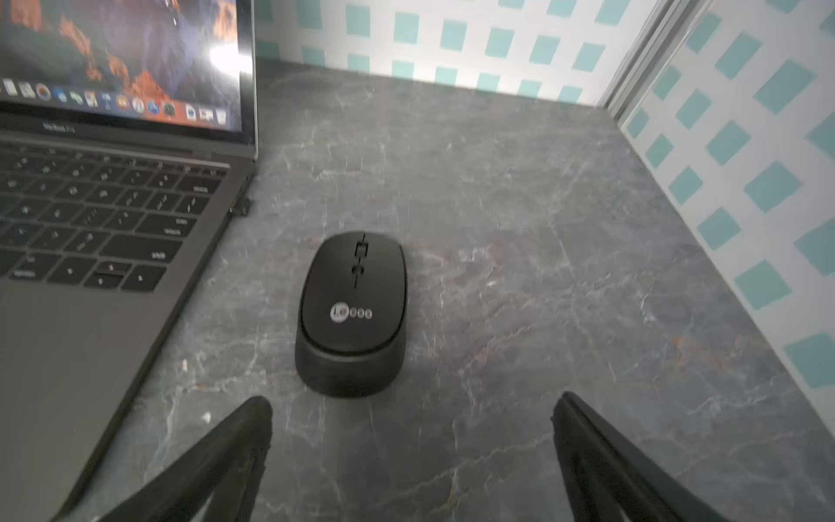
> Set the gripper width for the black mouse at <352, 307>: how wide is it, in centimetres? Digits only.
5.5
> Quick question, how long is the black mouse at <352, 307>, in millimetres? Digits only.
93
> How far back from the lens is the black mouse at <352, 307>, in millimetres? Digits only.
153
